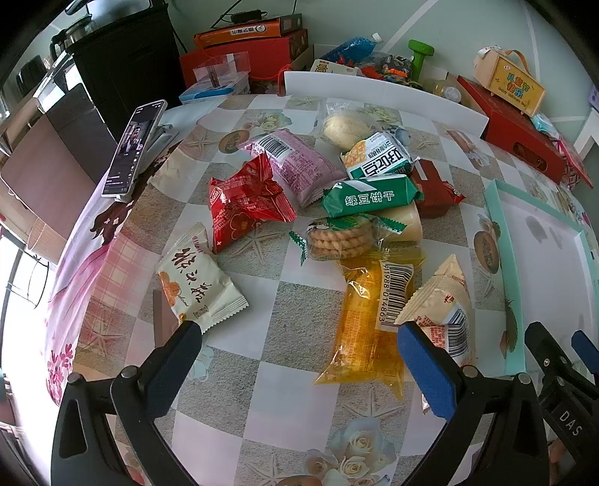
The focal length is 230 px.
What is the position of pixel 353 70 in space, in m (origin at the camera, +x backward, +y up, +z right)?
(-0.385, 0.429, 0.127)

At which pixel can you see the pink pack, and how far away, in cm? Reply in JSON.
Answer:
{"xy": [295, 164], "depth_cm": 20.3}

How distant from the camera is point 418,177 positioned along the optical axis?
202mm

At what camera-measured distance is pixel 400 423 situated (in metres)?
0.132

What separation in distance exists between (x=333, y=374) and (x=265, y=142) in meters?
0.216

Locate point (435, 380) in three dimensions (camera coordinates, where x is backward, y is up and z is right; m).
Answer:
(-0.066, -0.046, 0.051)

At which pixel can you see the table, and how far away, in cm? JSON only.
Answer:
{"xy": [299, 329], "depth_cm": 17.1}

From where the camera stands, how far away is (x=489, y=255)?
190 millimetres

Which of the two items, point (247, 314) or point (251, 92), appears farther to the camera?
point (251, 92)

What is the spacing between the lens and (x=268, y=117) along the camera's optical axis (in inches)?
11.65

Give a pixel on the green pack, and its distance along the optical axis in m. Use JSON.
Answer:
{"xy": [369, 196], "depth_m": 0.171}

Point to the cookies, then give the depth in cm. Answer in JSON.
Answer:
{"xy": [340, 239], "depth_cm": 15.8}

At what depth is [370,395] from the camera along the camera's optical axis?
0.145 metres

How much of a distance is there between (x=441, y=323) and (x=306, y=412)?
0.113m

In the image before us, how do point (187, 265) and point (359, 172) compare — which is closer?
point (187, 265)

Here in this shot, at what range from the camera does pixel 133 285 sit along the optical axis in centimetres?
17.8

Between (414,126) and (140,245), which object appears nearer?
(140,245)

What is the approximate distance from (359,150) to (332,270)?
127mm

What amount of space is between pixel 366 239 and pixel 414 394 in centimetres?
13.0

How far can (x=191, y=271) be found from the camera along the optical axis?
17.6 centimetres

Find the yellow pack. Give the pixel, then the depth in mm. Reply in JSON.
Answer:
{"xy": [365, 321], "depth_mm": 131}

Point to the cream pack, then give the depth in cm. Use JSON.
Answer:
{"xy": [442, 299], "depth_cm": 11.7}

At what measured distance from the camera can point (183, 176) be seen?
241mm
